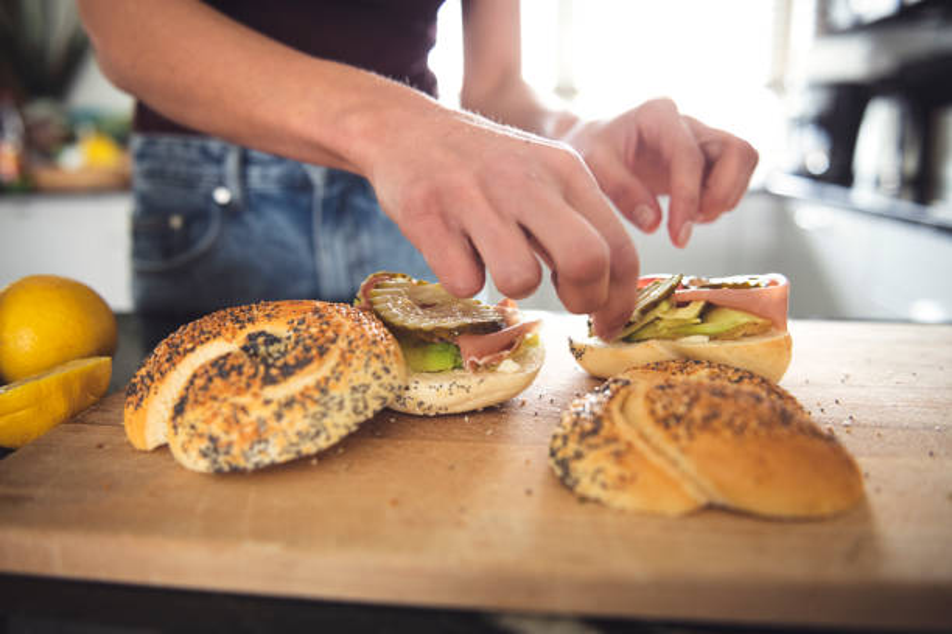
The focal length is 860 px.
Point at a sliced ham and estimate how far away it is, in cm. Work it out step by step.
Position in the image: (747, 299)
Edge pixels: (674, 294), (787, 302)
Span in the image = √((787 - 674)² + (302 - 294)²) = 113 px
Real span ≈ 5.3 cm
Depth = focal length × real span / span in the image = 860 × 5.3 / 113 = 40.3 cm
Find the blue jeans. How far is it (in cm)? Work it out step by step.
Position in the image: (251, 229)
Edge pixels: (133, 216), (422, 257)
Span in the image = √((422 - 133)² + (257 - 216)²) = 292 px
Real span ≈ 17.8 cm
Depth = focal length × real span / span in the image = 860 × 17.8 / 292 = 52.4 cm
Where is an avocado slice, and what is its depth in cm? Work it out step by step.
Position in the image: (707, 327)
Edge pixels: (632, 333), (769, 320)
Span in the image = √((769 - 632)² + (333 - 320)²) = 138 px
Real span ≈ 6.5 cm
Depth = focal length × real span / span in the image = 860 × 6.5 / 138 = 40.5 cm
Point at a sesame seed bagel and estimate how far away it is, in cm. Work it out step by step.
Position in the image: (707, 445)
Edge pixels: (563, 423), (856, 466)
Span in the image = √((856 - 563)² + (466 - 423)²) = 296 px
Real span ≈ 10.2 cm
Depth = focal length × real span / span in the image = 860 × 10.2 / 296 = 29.6 cm
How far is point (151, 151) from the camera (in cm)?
52.2
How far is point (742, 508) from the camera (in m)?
0.284
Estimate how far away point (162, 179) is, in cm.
52.2
